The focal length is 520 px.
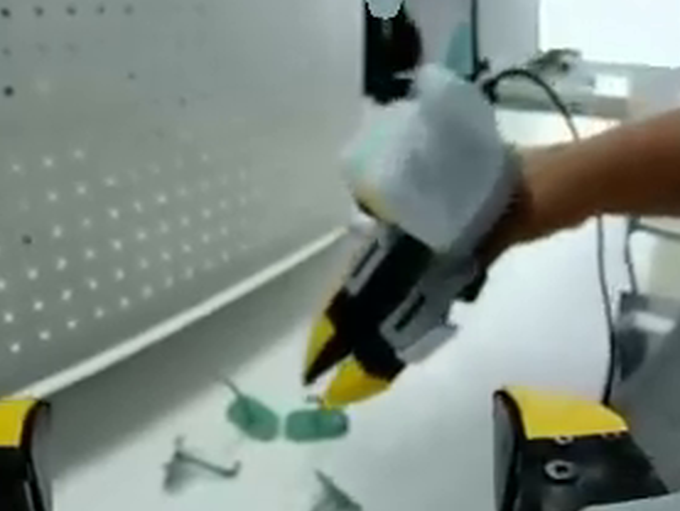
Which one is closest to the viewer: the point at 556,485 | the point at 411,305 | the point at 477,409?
the point at 556,485

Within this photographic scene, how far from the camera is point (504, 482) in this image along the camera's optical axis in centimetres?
9.6

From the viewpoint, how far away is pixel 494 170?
0.768 ft

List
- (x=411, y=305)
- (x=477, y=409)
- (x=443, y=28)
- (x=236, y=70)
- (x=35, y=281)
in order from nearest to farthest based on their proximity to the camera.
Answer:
(x=411, y=305), (x=35, y=281), (x=477, y=409), (x=236, y=70), (x=443, y=28)

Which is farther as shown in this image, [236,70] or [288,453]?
[236,70]

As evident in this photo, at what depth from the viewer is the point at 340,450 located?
13.22 inches

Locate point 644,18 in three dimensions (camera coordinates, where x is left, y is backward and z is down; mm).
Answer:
(-3197, -4245, -2173)

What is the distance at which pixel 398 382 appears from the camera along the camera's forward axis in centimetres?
41.1

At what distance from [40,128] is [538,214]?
312 mm

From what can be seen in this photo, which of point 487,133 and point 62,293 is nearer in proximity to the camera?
point 487,133

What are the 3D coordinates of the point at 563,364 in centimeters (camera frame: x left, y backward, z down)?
(-19.5, -42.2, 10.1)

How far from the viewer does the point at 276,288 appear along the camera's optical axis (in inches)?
21.74

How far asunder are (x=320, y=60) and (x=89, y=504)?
495 mm

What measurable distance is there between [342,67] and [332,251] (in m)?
0.23

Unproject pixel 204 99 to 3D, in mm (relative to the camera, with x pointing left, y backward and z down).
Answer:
(116, -425, -133)

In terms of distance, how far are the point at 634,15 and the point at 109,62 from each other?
552.4 centimetres

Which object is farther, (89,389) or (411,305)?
(89,389)

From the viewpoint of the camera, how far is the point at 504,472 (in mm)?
99

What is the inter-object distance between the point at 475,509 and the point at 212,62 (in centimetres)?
40.0

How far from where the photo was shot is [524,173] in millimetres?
260

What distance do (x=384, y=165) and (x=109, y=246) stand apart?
248 mm

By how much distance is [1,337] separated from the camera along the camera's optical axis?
30.9cm

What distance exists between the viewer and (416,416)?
1.213 feet
